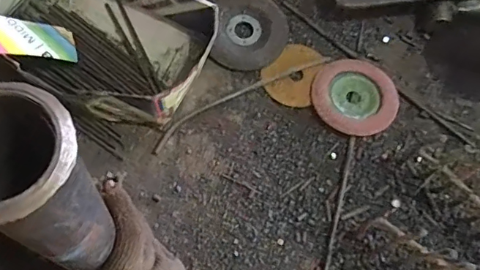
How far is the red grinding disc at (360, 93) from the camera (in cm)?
51.0
